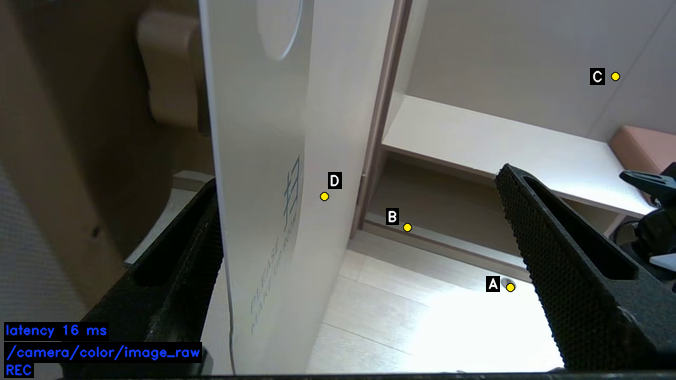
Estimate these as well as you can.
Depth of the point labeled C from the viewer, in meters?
1.21 meters
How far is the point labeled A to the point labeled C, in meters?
0.84 meters
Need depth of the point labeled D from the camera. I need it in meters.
0.62 meters
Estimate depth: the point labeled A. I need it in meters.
1.24 meters
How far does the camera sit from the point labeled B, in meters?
1.34 meters
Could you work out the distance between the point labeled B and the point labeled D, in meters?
0.79 meters
